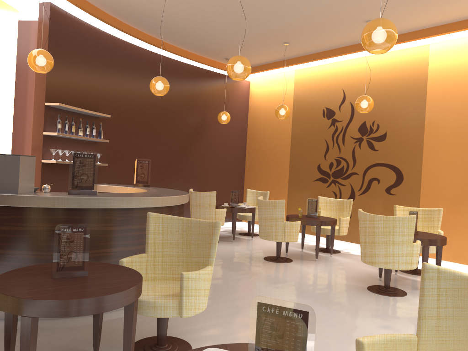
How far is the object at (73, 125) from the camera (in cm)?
657.8
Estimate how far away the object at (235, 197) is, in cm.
853.8
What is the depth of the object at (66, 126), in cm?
642.8
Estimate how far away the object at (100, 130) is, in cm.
721.4
